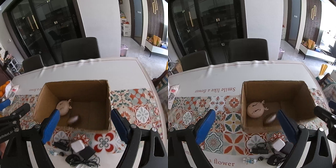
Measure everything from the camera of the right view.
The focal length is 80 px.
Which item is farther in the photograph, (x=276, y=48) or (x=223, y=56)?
(x=223, y=56)

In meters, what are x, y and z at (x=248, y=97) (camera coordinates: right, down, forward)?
(-0.015, 0.056, 0.320)

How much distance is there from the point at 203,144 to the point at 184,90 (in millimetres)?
413

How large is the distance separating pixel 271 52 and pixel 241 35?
0.65m

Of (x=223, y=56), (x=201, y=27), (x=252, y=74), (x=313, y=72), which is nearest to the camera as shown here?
(x=252, y=74)

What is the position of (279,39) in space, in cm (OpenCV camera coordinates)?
(51.1, -81.1, 124.7)

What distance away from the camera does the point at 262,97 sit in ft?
1.06

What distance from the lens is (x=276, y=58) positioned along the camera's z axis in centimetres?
156.5

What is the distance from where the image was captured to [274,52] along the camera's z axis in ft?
4.80

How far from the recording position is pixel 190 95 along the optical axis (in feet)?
1.33

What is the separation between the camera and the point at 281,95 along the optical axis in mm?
319

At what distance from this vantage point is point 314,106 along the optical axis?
0.20 meters

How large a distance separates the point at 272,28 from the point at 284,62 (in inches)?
35.46

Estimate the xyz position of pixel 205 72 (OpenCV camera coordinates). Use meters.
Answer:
(-0.355, -0.094, 0.539)

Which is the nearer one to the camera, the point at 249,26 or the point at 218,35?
the point at 249,26

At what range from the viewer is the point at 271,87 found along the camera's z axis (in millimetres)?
276

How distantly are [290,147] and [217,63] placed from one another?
6.080 ft

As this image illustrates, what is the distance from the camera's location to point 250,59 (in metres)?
0.74

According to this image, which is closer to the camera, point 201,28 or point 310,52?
point 201,28

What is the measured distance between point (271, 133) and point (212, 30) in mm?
1611

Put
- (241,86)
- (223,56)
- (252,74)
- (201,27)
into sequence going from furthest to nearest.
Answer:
(223,56) → (201,27) → (252,74) → (241,86)

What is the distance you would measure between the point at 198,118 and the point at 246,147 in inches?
10.83

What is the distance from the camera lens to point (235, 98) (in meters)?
0.40
